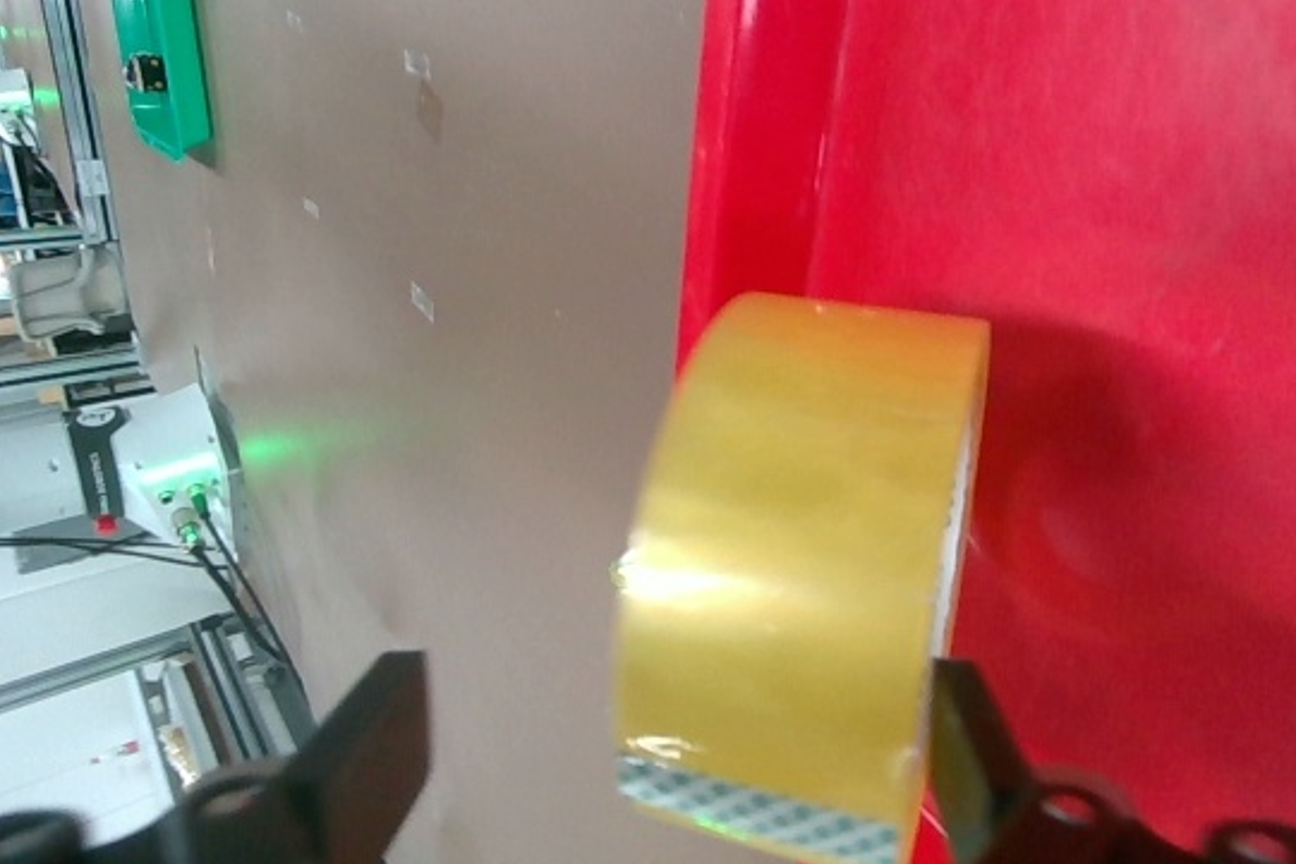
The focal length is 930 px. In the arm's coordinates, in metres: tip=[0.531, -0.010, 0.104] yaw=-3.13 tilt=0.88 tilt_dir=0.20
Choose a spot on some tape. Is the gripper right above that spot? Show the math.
Tape: at (803, 563)
Going straight down, the gripper lands at: (687, 685)
Gap right in the picture ≈ 0.013 m
Gap up in the picture ≈ 0.023 m
Picture right, in the arm's axes = (cos(yaw), sin(yaw)) = (cos(-3.13), sin(-3.13)) = (-1.000, -0.012)
Picture up, in the arm's axes = (-sin(yaw), cos(yaw)) = (0.012, -1.000)
Move = gap right × picture right + gap up × picture up = 0.013 × (-1.000, -0.012) + 0.023 × (0.012, -1.000) = (-0.013, -0.023) m
Target = tip + move = (0.531, -0.010) + (-0.013, -0.023) = (0.518, -0.033) m
Distance to move = √((-0.013)² + (-0.023)²) = 0.026 m
Lined up (within 0.02 m)? 0.026 ≥ 0.02, so no
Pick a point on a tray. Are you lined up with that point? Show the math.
Tray: at (1172, 132)
Going straight down, the gripper lands at: (687, 685)
Gap right in the picture ≈ 0.029 m
Gap up in the picture ≈ 0.093 m
Picture right, in the arm's axes = (cos(yaw), sin(yaw)) = (cos(-3.13), sin(-3.13)) = (-1.000, -0.012)
Picture up, in the arm's axes = (-sin(yaw), cos(yaw)) = (0.012, -1.000)
Move = gap right × picture right + gap up × picture up = 0.029 × (-1.000, -0.012) + 0.093 × (0.012, -1.000) = (-0.028, -0.093) m
Target = tip + move = (0.531, -0.010) + (-0.028, -0.093) = (0.503, -0.103) m
Distance to move = √((-0.028)² + (-0.093)²) = 0.097 m
Lined up (within 0.02 m)? 0.097 ≥ 0.02, so no
